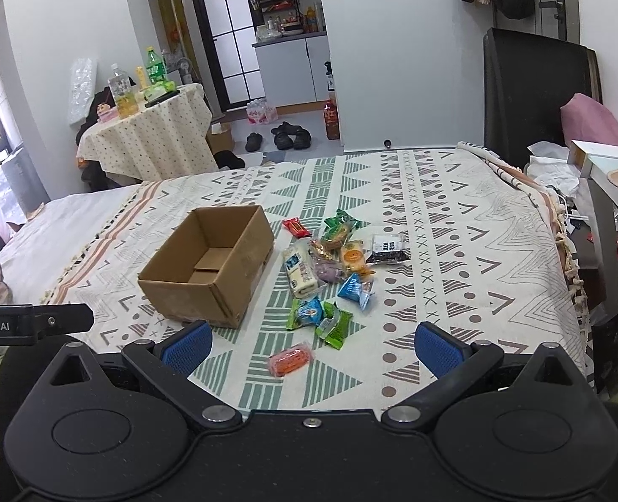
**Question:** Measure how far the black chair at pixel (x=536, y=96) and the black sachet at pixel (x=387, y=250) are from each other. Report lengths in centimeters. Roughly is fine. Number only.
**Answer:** 63

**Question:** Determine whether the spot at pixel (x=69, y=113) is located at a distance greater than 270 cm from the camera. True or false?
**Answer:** False

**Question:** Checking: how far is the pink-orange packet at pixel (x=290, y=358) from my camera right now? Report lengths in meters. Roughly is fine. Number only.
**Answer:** 0.38

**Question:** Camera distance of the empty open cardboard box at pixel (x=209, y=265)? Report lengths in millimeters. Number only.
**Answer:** 567

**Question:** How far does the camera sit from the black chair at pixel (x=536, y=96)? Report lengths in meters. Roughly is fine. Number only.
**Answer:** 0.59

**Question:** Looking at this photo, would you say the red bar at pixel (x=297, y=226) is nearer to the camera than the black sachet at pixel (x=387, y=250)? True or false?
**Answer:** False

